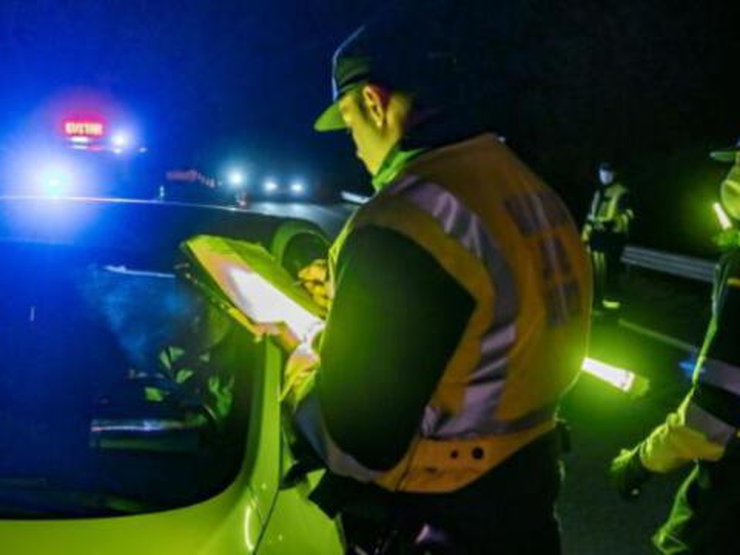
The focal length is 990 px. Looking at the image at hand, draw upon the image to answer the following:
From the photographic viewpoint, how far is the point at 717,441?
2.68 m

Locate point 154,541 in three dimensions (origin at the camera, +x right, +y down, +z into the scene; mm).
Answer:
(-456, 561, 2112)

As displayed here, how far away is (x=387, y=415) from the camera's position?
177 cm

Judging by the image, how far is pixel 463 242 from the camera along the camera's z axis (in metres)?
1.81

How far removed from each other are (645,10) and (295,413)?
4442 centimetres

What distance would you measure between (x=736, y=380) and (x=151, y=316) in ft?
6.36

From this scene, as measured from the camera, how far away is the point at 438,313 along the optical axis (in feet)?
5.75

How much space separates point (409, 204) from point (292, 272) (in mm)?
1314

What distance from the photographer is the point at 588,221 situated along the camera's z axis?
12.6 m

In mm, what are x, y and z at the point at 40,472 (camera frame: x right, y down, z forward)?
(-793, 470, 2410)

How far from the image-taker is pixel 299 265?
10.1 ft

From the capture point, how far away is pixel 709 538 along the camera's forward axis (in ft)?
9.11

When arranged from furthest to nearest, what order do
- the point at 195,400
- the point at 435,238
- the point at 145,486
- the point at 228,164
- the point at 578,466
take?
the point at 228,164 > the point at 578,466 > the point at 195,400 > the point at 145,486 > the point at 435,238

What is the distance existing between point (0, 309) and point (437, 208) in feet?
6.58

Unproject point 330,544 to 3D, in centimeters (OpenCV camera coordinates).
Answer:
(-9, 62, 229)

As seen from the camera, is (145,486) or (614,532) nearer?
(145,486)

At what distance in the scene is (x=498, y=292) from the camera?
186 cm

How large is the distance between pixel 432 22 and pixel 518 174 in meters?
0.36

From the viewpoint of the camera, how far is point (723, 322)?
2676 millimetres

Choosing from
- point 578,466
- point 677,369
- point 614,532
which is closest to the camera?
point 614,532

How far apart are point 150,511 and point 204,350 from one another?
97 cm

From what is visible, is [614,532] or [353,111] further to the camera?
[614,532]

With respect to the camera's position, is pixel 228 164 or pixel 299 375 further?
pixel 228 164
